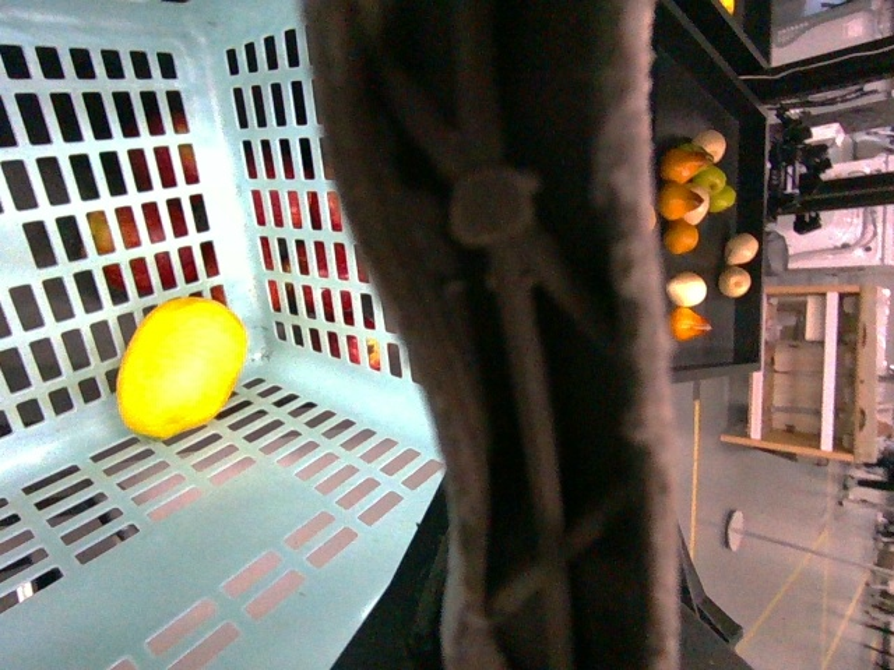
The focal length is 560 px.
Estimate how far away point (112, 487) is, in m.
0.27
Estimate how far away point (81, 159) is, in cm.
26.6
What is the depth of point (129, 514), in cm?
25.1
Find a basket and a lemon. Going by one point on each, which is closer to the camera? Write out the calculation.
Basket: pixel (281, 560), depth ≈ 22.8 cm
Lemon: pixel (183, 366), depth ≈ 28.7 cm
Depths: 22.8 < 28.7
Answer: basket
